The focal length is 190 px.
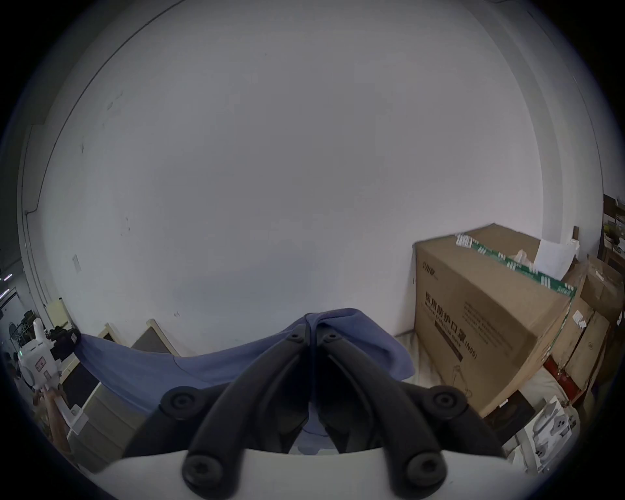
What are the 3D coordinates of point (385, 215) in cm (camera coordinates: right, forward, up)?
(28.2, 66.6, 13.3)

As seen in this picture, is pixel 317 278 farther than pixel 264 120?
Yes

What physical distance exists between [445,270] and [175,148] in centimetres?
112.2

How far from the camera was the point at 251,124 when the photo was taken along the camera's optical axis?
21.89 inches

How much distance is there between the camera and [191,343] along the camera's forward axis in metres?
0.874

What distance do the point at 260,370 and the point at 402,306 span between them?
889mm

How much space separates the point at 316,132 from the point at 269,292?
656mm

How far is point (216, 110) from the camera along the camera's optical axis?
1.735 feet

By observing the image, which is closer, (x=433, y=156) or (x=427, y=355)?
(x=433, y=156)

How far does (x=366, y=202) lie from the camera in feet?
2.136

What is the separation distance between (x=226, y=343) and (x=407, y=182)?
1157 millimetres

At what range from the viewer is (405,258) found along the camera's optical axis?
721 millimetres

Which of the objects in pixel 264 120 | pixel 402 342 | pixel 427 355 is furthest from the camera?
pixel 402 342

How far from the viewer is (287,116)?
55.0cm

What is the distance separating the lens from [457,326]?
42.9 centimetres

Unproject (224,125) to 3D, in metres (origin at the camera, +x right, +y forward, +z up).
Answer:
(-0.335, 0.552, 0.478)

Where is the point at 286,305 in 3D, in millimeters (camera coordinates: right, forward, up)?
(-111, 781, -240)

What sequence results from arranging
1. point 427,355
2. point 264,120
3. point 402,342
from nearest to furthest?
point 264,120, point 427,355, point 402,342

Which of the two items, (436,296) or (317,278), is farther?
(317,278)

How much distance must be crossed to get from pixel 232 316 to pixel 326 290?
0.468 meters

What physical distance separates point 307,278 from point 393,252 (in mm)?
372

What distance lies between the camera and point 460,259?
489 mm

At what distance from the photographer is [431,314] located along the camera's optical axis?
1.993ft
